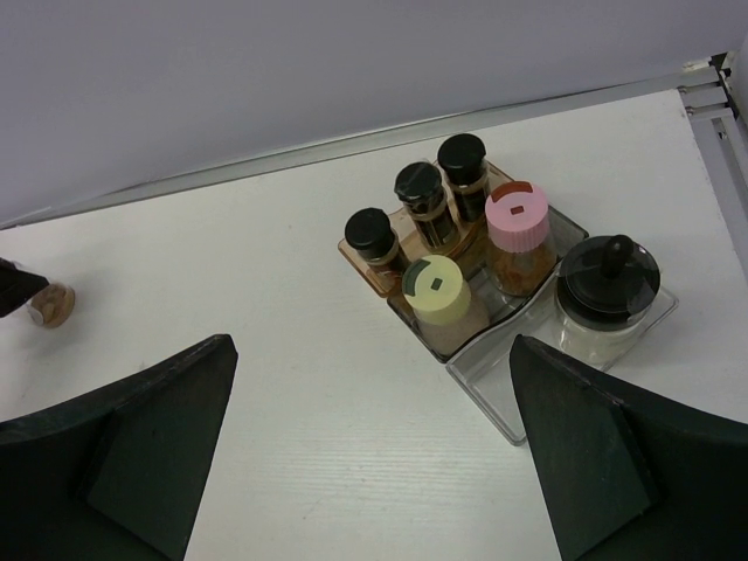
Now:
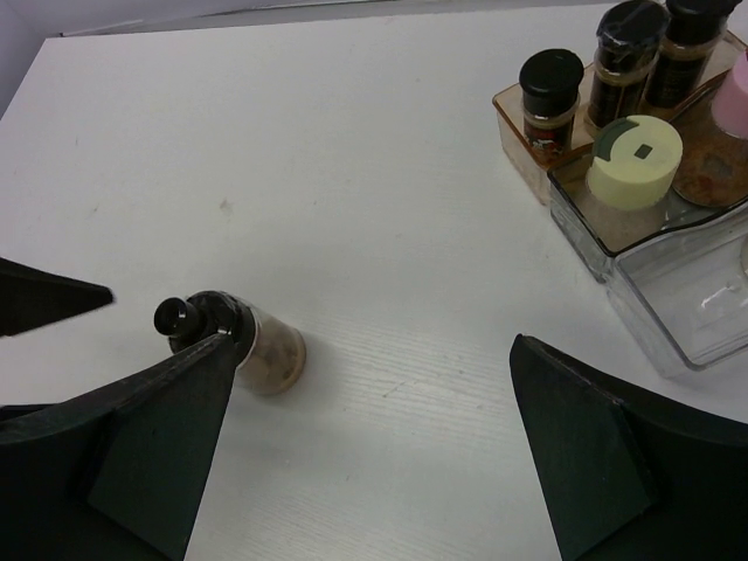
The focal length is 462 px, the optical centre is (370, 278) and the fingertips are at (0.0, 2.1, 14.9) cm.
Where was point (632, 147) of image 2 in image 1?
[429, 282]
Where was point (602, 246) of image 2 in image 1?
[436, 354]
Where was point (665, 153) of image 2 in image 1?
[451, 283]
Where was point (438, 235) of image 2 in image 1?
[325, 360]
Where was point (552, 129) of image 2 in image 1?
[386, 263]
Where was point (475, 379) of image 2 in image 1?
[375, 484]
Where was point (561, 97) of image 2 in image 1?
[381, 243]
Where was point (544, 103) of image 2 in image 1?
[370, 251]
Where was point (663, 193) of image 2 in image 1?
[465, 308]
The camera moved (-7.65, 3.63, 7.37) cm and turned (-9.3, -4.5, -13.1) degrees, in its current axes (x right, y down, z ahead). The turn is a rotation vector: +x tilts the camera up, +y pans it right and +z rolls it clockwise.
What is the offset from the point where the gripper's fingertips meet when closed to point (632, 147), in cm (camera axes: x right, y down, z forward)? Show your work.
Match in image 1: (429, 282)
Lens distortion: small
Corrected for the turn = (429, 282) rotated by (9.3, 4.5, 13.1) degrees = (473, 225)
Disparity in x = 473 - 632 = -159 px
Pixels from centre = 473 - 370 = 103 px
Depth = (focal length * move right - pixels from centre * move ahead) / disparity = (462 * (-7.65) - 103 * 7.37) / (-159) = (-3534.3 - 759.11) / (-159) = -4293.41 / (-159) = 27.0 cm
Right of the camera: about 15.6 cm
Down from the camera: about -7.8 cm
From the fingertips = (right, down, depth) - fingertips = (15.6, -7.8, 27.0) - (0.0, 2.1, 14.9) = (15.6, -9.9, 12.1) cm
Between the fingers? no
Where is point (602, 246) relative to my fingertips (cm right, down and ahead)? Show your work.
Match in image 1: (436, 354)
Lens distortion: small
Corrected for the turn = (436, 354) rotated by (9.3, 4.5, 13.1) degrees = (461, 296)
Disparity in x = 461 - 602 = -141 px
Pixels from centre = 461 - 370 = 91 px
Depth = (focal length * move right - pixels from centre * move ahead) / disparity = (462 * (-7.65) - 91 * 7.37) / (-141) = (-3534.3 - 670.67) / (-141) = -4204.97 / (-141) = 29.8 cm
Right of the camera = (x - centre x) * depth / focal length = (602 - 370) * 29.8 / 462 = 15.0 cm
Down from the camera = (y - centre y) * depth / focal length = (246 - 278) * 29.8 / 462 = -2.1 cm
From the fingertips = (right, down, depth) - fingertips = (15.0, -2.1, 29.8) - (0.0, 2.1, 14.9) = (15.0, -4.2, 14.9) cm
Between the fingers? no
